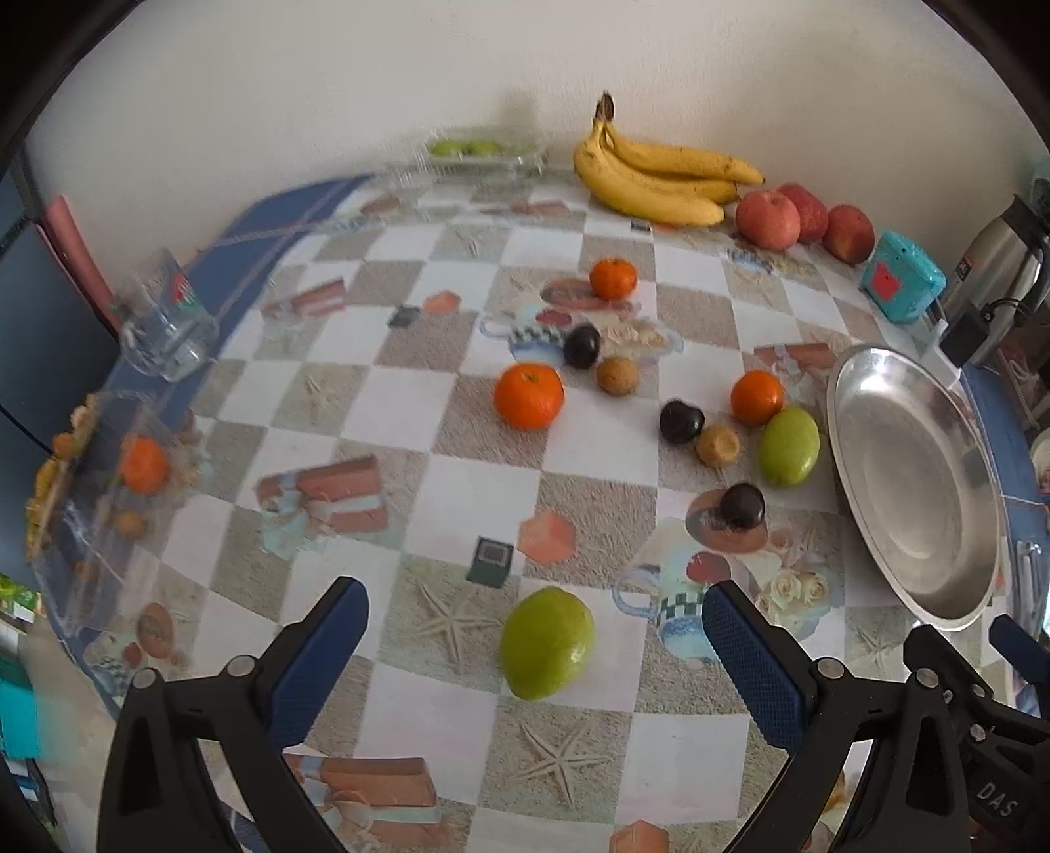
If the photo is cropped starting at the lower edge, would the green fruit at (548,635) be removed before the small brown fruit at (617,374)? Answer in JSON.

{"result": "yes"}

Suppose the small brown fruit at (617,374) and the green fruit at (548,635) were shifted, keeping their distances from the camera, so it looked straight through both. Which would be at the back, the green fruit at (548,635) or the small brown fruit at (617,374)? Answer in JSON.

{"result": "the small brown fruit"}

Would a line sliding down from the top of the photo reach the green fruit at (548,635) before the small brown fruit at (617,374)? Answer in JSON.

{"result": "no"}

